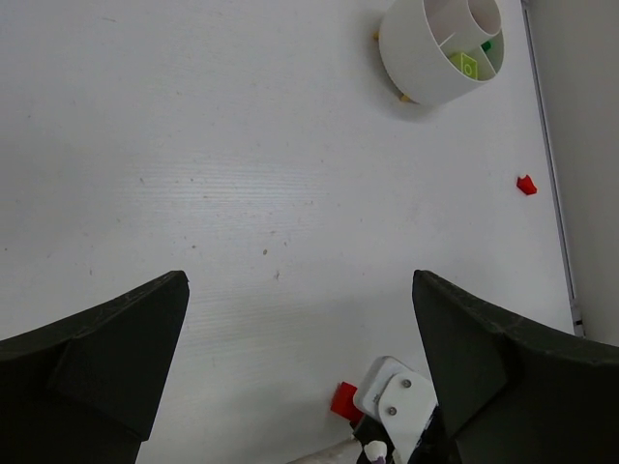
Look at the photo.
- What distance separates the spot at (278, 398) from the camera (mm)?
- Roughly 368 mm
- From where this photo was taken, how far away is the spot at (490, 279) (mm)?
- Roughly 556 mm
- The spot at (145, 306) — depth (mm)?
- Roughly 114 mm
- Work out which of the spot at (504, 357) and the spot at (63, 75) is closer to the camera.
- The spot at (504, 357)
